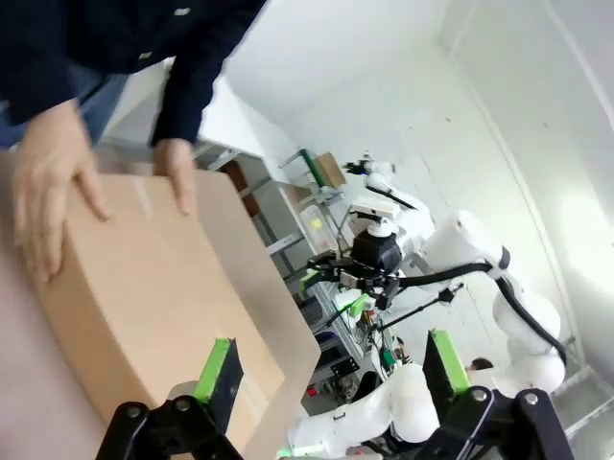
Q: For the box at [144, 287] and the spot at pixel [499, 231], whose distance to the camera is larger? Return JSON.
A: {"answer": "spot at pixel [499, 231]"}
Q: Which one is farther, camera-wise: the spot at pixel [487, 25] or the spot at pixel [458, 69]? Return JSON.
A: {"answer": "spot at pixel [458, 69]"}
Q: what depth is the spot at pixel [142, 164] at
Give it in centimeters. Return JSON.
A: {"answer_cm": 61}
Q: Which of the spot at pixel [527, 186] or the spot at pixel [131, 44] is the shorter distance from the camera? Return JSON.
A: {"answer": "spot at pixel [131, 44]"}
Q: Please tell me the depth of the spot at pixel [507, 86] as seen from the camera. Give it in centimeters. Return JSON.
A: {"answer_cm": 241}
Q: What's the straight distance from the spot at pixel [507, 86] over to the box at [144, 287] in centimeters? Return JSON.
A: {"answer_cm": 307}
Q: Could you tell me how far apart the spot at pixel [527, 186] and the spot at pixel [499, 231] really are in centimeters? Return JSON.
A: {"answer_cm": 56}
